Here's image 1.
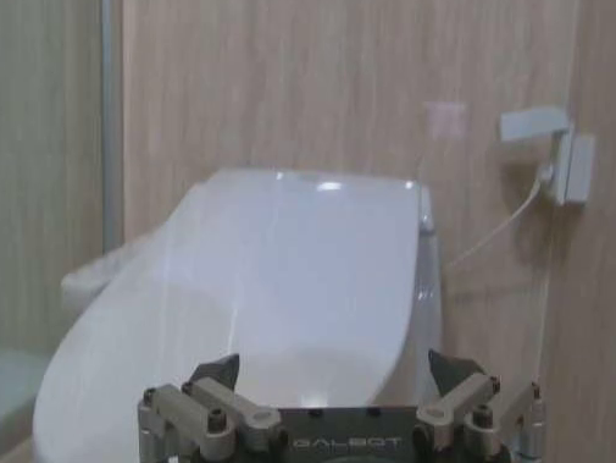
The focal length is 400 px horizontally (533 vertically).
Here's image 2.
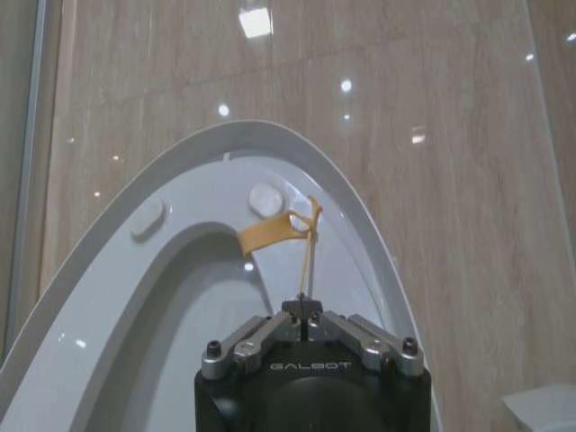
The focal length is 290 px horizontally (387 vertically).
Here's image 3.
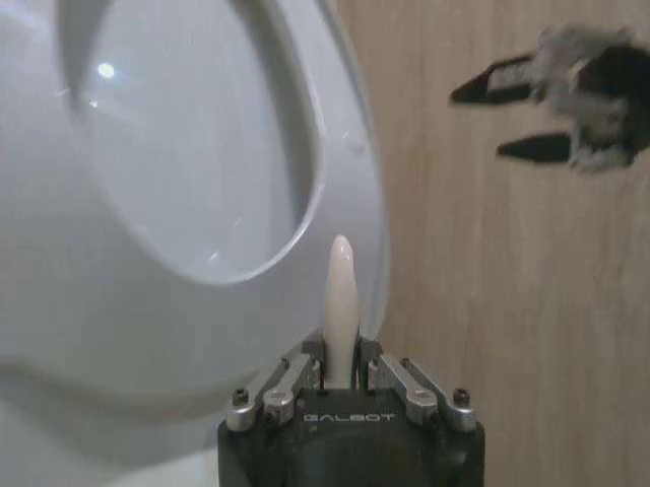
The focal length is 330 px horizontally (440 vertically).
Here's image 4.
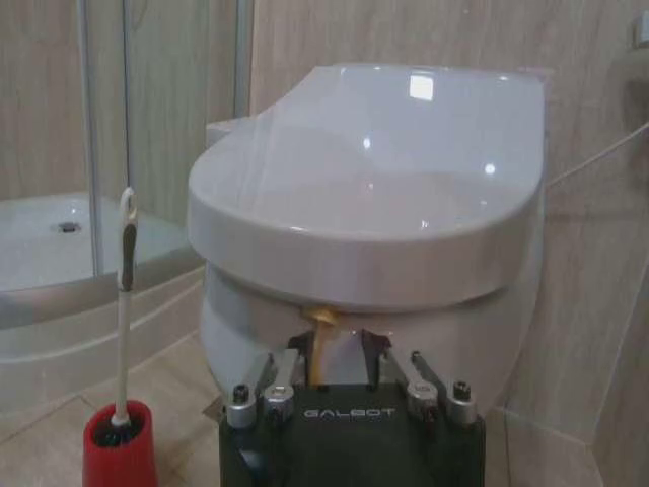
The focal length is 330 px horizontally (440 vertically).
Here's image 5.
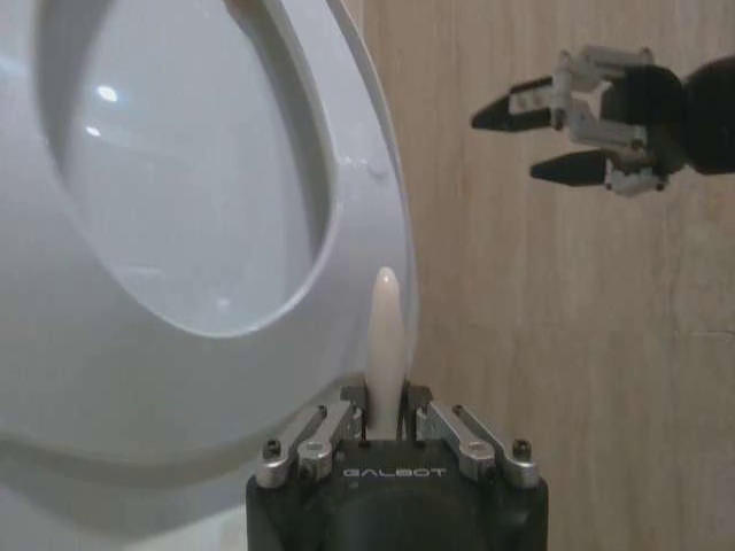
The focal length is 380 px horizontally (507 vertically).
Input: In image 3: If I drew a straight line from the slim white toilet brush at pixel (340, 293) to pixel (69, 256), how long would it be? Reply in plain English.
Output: Estimated: 0.151 metres.
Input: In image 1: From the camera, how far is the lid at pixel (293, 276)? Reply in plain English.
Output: Looks like 0.500 metres.
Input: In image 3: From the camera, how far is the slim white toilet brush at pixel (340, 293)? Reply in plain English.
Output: The slim white toilet brush at pixel (340, 293) sits about 0.189 metres away.
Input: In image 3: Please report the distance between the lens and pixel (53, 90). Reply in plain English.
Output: That's 0.170 metres.
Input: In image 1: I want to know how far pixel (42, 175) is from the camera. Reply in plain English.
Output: Roughly 0.899 metres.
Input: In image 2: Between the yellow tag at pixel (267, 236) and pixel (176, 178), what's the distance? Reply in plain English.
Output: approx 0.133 metres
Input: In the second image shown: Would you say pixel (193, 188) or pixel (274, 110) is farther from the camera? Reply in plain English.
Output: Pixel (274, 110) is further away.
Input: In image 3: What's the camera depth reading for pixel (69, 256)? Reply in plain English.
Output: Somewhere near 0.182 metres.
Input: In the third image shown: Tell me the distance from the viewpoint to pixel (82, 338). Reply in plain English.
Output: About 0.195 metres.
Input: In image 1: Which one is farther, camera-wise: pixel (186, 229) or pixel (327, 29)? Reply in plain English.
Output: Pixel (327, 29), it's more distant.
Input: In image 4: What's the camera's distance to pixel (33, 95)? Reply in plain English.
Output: Looks like 1.323 metres.
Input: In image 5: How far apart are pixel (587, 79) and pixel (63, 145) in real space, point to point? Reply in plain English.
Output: It comes to 0.328 metres.
